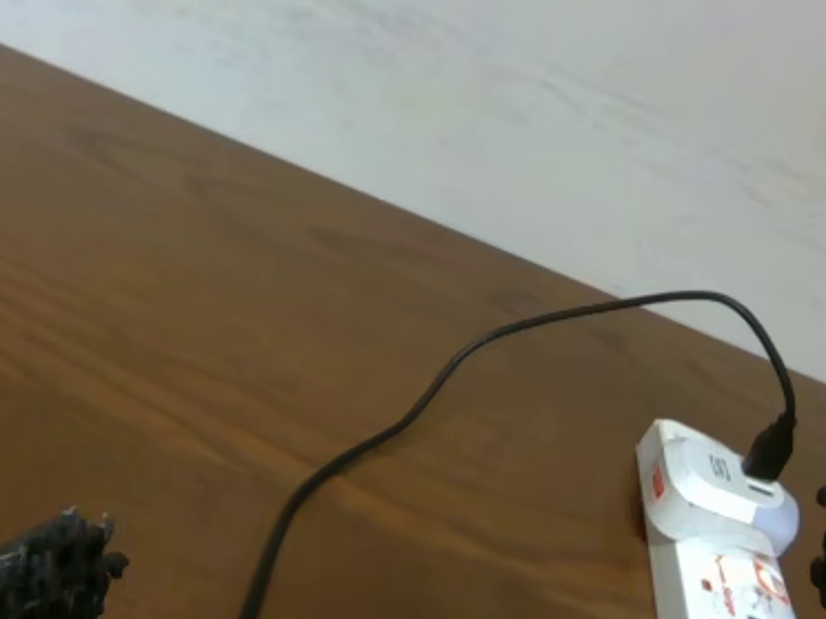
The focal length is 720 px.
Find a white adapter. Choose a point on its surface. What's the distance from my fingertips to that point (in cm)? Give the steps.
Where the fingertips would meet: at (442, 576), depth ≈ 9.5 cm
White adapter: at (724, 515), depth ≈ 33.5 cm
Forward = object depth - fingertip depth = 33.5 - 9.5 = 24.0 cm
Right of the fingertips ≈ 13.1 cm
Down from the fingertips ≈ 6.0 cm
Total distance = √(forward² + right² + down²) = √(24.0² + 13.1² + 6.0²) = 28.0 cm
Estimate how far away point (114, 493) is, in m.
0.286
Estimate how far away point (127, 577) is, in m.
0.259
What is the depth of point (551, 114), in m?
0.561
